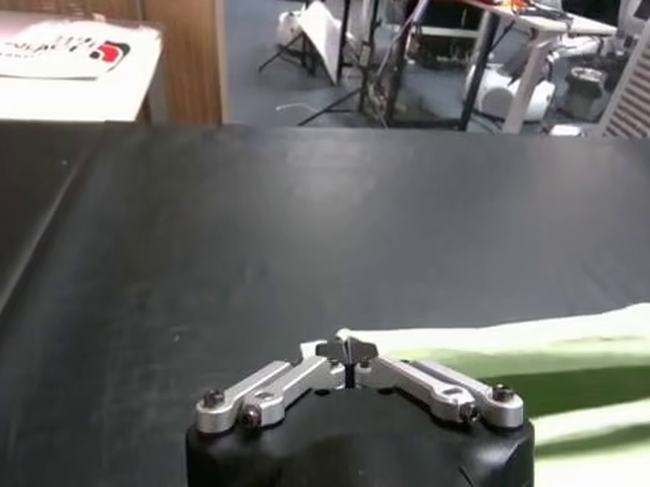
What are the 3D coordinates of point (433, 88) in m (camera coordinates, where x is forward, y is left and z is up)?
(3.277, -0.822, 1.175)

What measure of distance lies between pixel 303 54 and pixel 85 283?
10.911 feet

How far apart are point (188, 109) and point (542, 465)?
1.070 metres

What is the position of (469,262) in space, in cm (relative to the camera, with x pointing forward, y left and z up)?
(43.1, -14.4, -1.9)

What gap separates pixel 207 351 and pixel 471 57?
3869 mm

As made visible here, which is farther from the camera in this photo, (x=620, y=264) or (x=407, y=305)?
(x=620, y=264)

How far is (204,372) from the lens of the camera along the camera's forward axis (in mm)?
305

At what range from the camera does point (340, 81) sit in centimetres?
317.9

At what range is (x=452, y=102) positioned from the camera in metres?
3.090

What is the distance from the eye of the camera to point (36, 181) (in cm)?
46.0

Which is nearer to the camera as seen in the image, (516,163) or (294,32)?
(516,163)

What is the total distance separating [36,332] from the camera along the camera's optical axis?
1.032ft

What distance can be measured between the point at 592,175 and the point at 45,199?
2.251ft

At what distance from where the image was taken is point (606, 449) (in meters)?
0.271

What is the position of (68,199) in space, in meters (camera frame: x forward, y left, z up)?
(0.441, 0.262, 0.045)

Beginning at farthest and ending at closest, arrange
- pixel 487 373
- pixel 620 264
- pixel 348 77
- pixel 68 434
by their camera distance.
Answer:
pixel 348 77 > pixel 620 264 > pixel 487 373 > pixel 68 434

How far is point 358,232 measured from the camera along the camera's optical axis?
451mm

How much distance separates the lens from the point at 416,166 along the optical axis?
0.575m

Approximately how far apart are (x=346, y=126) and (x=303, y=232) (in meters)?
2.221

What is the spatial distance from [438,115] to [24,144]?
2692 millimetres

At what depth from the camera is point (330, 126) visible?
2538 millimetres

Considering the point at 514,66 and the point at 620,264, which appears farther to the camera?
the point at 514,66

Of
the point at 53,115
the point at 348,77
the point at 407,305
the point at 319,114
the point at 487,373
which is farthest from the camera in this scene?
the point at 348,77
